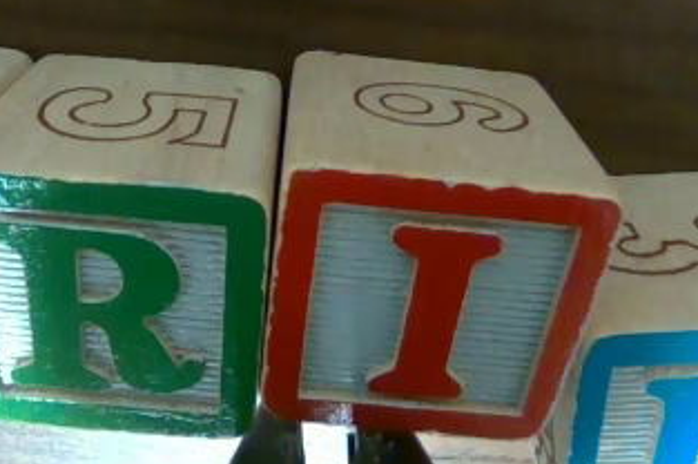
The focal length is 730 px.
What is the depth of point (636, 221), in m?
0.083
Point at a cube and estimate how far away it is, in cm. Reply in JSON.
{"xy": [451, 213], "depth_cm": 6.2}
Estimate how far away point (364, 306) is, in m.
0.066
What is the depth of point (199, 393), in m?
0.071
